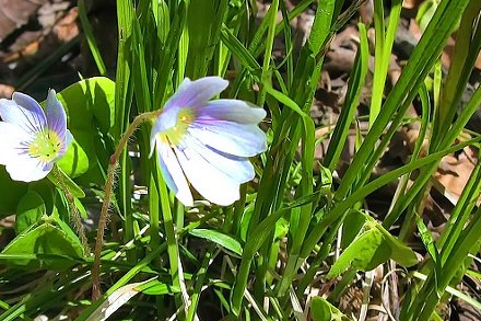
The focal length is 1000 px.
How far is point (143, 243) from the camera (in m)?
0.228
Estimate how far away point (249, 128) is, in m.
0.170
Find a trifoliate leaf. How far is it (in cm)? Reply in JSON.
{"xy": [46, 245], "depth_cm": 21.3}
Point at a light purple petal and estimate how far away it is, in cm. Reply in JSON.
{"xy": [229, 137], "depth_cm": 17.4}
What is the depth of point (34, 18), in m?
0.314
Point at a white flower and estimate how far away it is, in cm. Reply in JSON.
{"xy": [207, 141], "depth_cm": 17.7}
